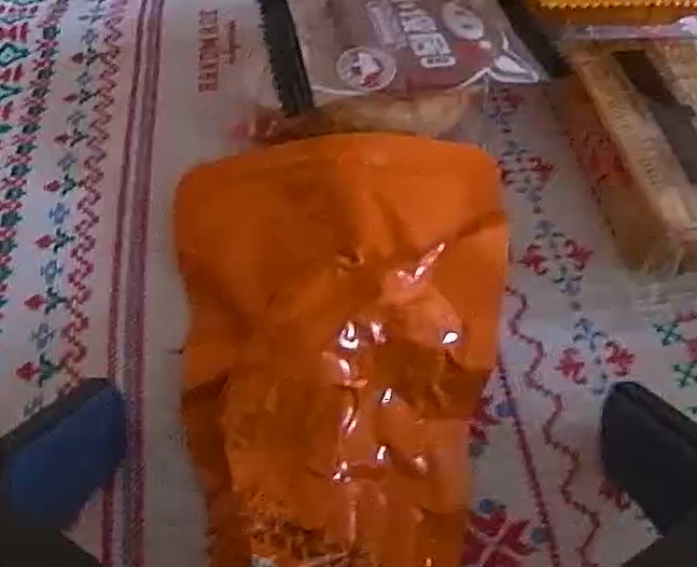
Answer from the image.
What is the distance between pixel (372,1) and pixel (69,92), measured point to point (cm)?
Straight line: 9.3 centimeters.
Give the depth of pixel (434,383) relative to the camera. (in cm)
Pixel (434,383) sits about 14.5 centimeters away.
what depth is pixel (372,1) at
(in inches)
Its depth is about 7.9 inches.
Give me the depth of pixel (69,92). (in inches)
8.7 inches.
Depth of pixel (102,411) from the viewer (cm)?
The depth is 12.7 centimeters.
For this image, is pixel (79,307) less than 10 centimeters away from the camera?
No.
